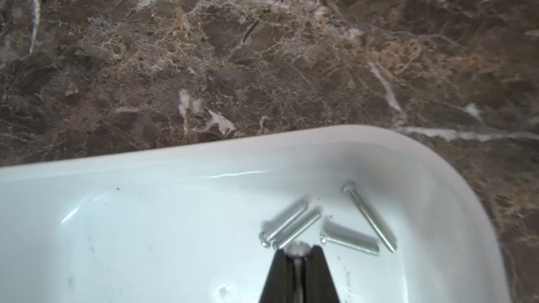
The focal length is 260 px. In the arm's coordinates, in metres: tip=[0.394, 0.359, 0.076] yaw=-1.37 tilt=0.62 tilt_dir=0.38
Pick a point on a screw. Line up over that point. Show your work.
Screw: pixel (297, 210)
Spot straight below the gripper: (307, 224)
Offset right in the image ≈ -0.006 m
Offset up in the image ≈ 0.007 m
Image right, in the arm's axes = (cos(yaw), sin(yaw)) = (cos(-1.37), sin(-1.37)) = (0.199, -0.980)
Image up, in the arm's axes = (-sin(yaw), cos(yaw)) = (0.980, 0.199)
Move = offset right × image right + offset up × image up = -0.006 × (0.199, -0.980) + 0.007 × (0.980, 0.199) = (0.006, 0.007) m
New position = tip + move = (0.394, 0.359) + (0.006, 0.007) = (0.400, 0.366) m
Length of the move = √(0.006² + 0.007²) = 0.009 m
Lined up before moving (within 0.02 m)? 0.009 < 0.02, so yes
